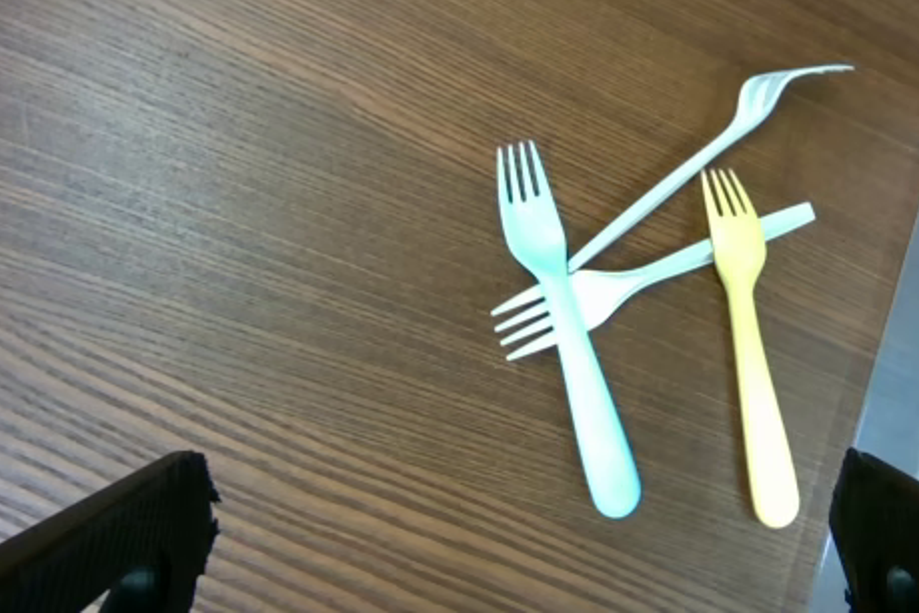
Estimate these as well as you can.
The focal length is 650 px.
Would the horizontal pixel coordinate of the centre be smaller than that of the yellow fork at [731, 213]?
yes
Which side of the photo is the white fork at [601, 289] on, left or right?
right
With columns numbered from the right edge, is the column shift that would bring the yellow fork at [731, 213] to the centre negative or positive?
positive
